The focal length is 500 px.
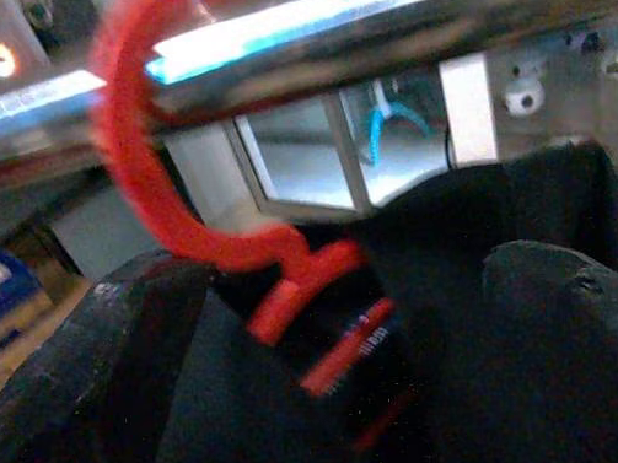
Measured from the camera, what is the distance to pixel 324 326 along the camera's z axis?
0.152m

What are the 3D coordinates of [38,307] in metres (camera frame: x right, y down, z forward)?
(-0.621, 0.174, 1.141)

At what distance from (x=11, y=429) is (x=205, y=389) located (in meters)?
0.066

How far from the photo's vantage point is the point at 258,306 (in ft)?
0.469

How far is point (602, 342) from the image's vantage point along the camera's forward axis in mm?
70

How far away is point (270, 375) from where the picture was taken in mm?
126

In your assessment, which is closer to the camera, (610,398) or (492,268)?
(610,398)

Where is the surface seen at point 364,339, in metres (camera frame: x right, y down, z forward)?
(0.017, 0.032, 0.149)

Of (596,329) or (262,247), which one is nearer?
(596,329)

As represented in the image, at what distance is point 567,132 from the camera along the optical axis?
0.628 meters

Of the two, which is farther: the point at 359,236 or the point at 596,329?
the point at 359,236

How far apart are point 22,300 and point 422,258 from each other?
118.6 centimetres

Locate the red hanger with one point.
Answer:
[151, 189]

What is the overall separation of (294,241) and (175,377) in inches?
2.13

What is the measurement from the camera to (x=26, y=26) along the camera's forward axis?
0.993 meters

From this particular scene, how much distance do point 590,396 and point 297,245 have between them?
0.076 metres

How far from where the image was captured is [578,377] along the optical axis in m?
0.075

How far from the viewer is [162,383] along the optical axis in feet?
0.253
